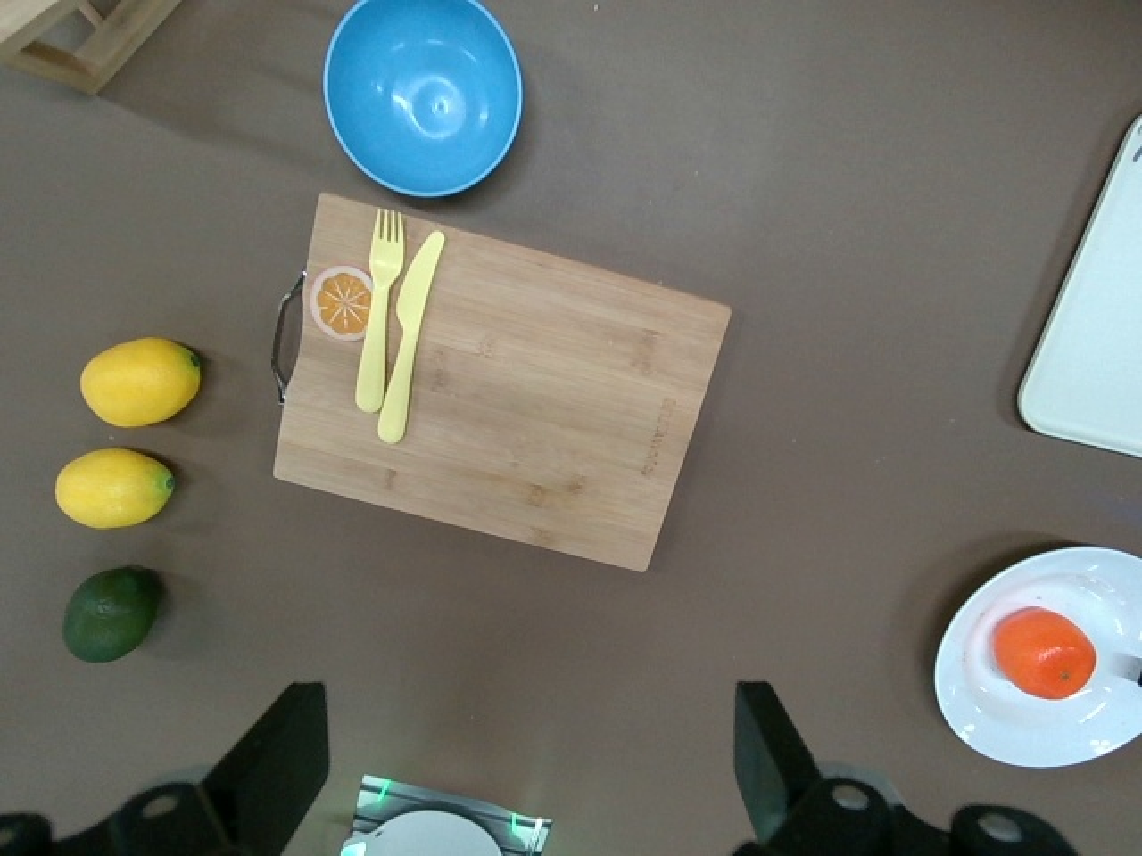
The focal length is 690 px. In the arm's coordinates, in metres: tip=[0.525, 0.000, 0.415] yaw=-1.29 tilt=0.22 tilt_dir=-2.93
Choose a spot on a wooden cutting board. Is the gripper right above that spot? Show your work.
Wooden cutting board: at (561, 378)
Where the gripper would land: (570, 360)
Gap right in the picture: about -0.008 m
Gap up in the picture: about -0.014 m
Picture right, in the arm's axes = (cos(yaw), sin(yaw)) = (cos(-1.29), sin(-1.29)) = (0.277, -0.961)
Picture up, in the arm's axes = (-sin(yaw), cos(yaw)) = (0.961, 0.277)
Move = gap right * picture right + gap up * picture up = -0.008 * (0.277, -0.961) + (-0.014) * (0.961, 0.277) = (-0.016, 0.004) m
Goal = tip + move = (0.525, 0.000) + (-0.016, 0.004) = (0.509, 0.004) m
Distance to move = sqrt((-0.016)^2 + 0.004^2) = 0.016 m
Lined up (within 0.02 m)? 0.016 < 0.02, so yes
